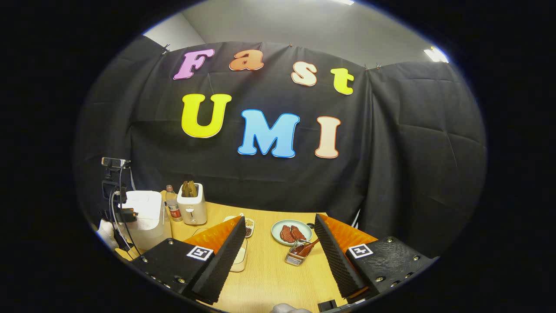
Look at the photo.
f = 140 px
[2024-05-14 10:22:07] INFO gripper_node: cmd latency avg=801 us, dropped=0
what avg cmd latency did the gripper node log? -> The gripper node logged an average command latency of 801 us.
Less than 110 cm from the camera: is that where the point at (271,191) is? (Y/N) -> Y
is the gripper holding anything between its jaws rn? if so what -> no, it doesn't appear to hold anything
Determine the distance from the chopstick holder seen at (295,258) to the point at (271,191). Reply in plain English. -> Looks like 53.0 cm.
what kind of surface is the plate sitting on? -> light wooden tabletop
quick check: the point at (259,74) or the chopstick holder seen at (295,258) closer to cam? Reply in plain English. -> The chopstick holder seen at (295,258) is nearer.
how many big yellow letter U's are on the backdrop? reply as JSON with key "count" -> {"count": 1}
